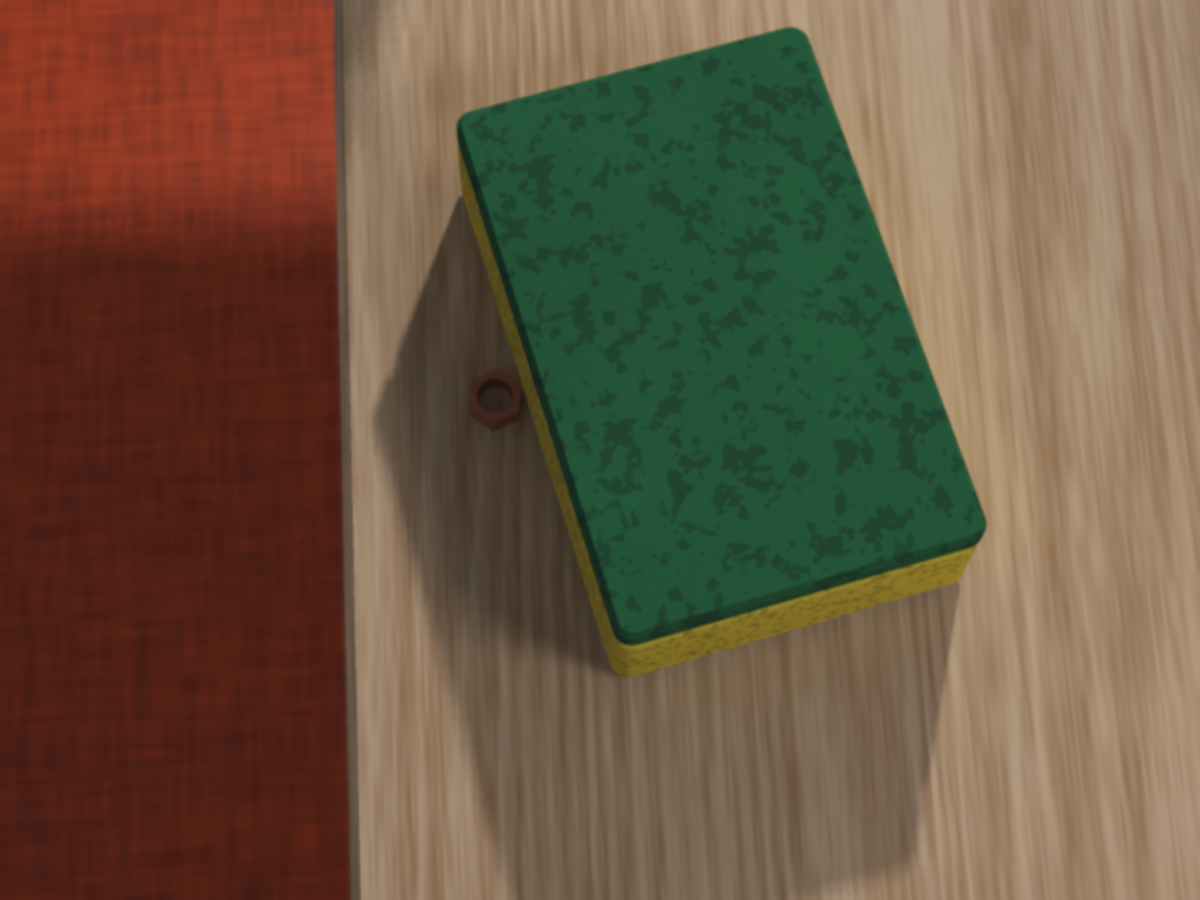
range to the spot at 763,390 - 46 centimetres
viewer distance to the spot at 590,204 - 48 centimetres
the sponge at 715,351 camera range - 47 centimetres
